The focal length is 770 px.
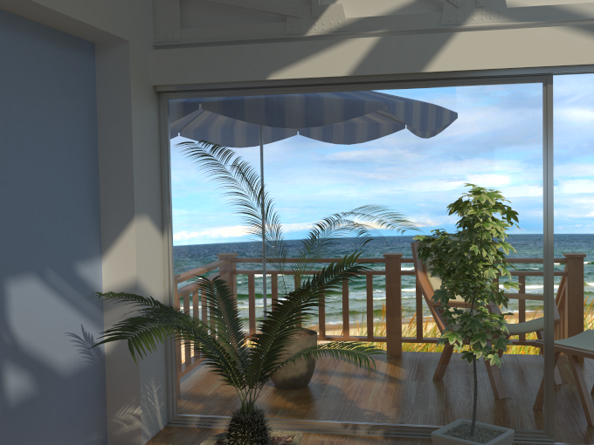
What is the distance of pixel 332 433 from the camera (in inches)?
173

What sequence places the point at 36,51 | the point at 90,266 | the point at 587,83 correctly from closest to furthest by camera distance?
the point at 36,51 → the point at 90,266 → the point at 587,83

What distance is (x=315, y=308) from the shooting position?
4.43m

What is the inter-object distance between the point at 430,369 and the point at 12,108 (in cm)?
257

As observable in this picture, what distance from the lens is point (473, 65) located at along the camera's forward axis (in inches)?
160

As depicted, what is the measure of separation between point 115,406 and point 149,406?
0.20 metres

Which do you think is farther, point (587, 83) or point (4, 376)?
point (587, 83)

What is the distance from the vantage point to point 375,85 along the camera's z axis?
168 inches

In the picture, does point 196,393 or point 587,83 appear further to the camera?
point 587,83

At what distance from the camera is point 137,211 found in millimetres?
4200

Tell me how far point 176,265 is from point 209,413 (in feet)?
2.94

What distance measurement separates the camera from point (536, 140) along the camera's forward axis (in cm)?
414

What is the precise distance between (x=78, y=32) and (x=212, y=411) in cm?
228

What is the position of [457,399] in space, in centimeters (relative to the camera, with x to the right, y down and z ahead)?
(89, 98, 431)

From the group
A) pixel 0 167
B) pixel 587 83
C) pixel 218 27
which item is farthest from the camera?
pixel 587 83

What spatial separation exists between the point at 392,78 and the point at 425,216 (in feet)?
2.56

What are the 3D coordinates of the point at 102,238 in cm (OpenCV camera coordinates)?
(-106, 9, 421)

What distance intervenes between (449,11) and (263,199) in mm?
1448

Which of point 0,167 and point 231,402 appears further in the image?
point 231,402

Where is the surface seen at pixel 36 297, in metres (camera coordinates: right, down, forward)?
(-1.20, 0.35, 3.55)

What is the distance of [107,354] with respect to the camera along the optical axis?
4.25m

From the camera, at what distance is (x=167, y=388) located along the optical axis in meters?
4.62

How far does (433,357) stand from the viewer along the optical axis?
4319 millimetres
